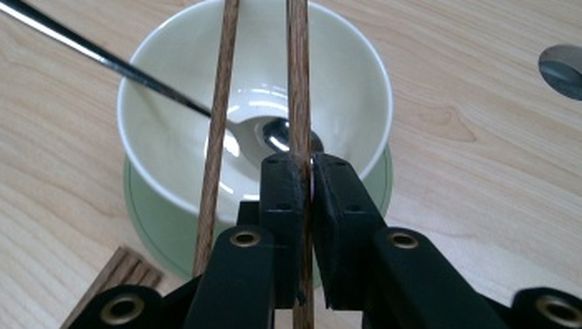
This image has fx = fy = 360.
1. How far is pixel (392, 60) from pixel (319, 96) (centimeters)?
I get 8 cm.
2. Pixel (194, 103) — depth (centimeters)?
18 cm from the camera.
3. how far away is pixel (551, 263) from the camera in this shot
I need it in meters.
Roughly 0.20 m from the viewpoint.
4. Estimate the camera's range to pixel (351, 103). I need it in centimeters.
About 19 cm.
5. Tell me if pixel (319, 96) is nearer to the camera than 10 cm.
No.
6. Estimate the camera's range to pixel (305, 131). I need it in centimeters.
It's about 11 cm away.
